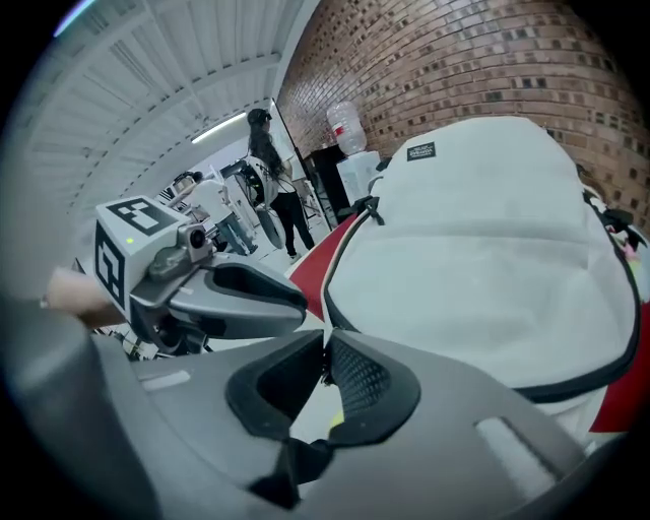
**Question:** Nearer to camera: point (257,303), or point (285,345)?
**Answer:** point (285,345)

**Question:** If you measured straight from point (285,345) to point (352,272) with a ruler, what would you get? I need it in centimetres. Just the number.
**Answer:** 10

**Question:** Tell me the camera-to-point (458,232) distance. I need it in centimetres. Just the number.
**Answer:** 12

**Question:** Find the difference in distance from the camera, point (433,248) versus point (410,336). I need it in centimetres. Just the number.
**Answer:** 3

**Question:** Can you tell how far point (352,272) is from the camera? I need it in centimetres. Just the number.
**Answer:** 16

